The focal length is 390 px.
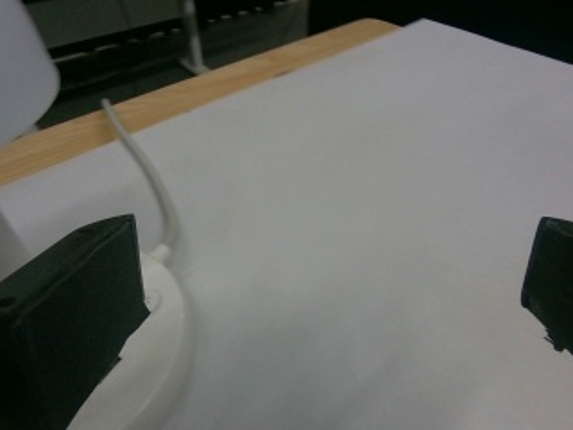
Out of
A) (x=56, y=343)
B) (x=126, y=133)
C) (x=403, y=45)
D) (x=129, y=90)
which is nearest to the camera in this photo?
(x=56, y=343)

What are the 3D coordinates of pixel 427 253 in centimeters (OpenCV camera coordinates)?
(9.3, 2.5, 25.4)

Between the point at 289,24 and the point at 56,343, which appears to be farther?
the point at 289,24

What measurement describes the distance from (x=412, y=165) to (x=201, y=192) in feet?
0.564

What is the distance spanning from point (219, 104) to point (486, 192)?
25.6cm

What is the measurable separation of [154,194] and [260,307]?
0.129 m

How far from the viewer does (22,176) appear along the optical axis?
1.094 ft

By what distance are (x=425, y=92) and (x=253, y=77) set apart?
0.189 metres

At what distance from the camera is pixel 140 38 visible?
60.92 inches

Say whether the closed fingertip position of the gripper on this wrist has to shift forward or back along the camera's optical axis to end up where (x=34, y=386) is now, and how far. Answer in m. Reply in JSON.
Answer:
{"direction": "back", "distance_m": 0.054}

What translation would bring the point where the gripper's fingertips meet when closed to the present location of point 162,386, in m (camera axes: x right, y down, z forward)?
(-0.066, 0.066, 0.054)

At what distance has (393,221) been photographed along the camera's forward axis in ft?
0.898

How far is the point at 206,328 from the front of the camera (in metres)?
0.216

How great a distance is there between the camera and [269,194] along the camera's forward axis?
29.4 cm

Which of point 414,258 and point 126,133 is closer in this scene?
point 414,258

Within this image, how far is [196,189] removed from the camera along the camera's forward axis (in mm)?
299

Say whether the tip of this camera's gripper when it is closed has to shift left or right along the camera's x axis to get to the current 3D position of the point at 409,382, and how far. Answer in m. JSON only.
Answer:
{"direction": "right", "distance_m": 0.050}

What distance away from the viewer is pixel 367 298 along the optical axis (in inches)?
9.03

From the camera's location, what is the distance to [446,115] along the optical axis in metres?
0.375

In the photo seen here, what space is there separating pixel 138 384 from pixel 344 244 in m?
0.147

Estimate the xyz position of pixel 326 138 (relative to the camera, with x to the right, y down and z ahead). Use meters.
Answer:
(0.036, -0.068, 0.346)

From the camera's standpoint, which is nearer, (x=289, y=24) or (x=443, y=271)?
(x=443, y=271)

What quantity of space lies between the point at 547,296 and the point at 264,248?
0.190 meters

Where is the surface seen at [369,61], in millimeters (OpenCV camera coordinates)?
(99, -181, 457)

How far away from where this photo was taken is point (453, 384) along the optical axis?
19.3 cm

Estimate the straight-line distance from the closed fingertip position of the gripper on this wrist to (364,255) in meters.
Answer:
0.145

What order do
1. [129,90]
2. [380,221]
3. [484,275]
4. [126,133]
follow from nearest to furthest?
1. [484,275]
2. [380,221]
3. [126,133]
4. [129,90]
